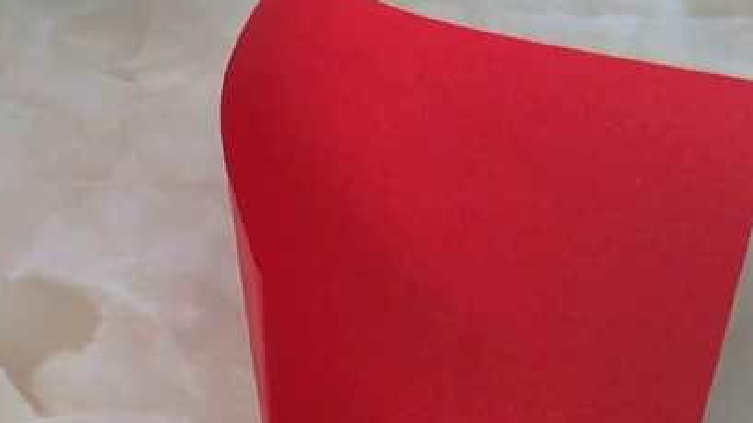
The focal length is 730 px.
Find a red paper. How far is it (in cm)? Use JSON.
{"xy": [496, 227], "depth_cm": 15.0}
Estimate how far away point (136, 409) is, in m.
0.142
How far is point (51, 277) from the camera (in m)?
0.160
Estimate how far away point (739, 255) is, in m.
0.145
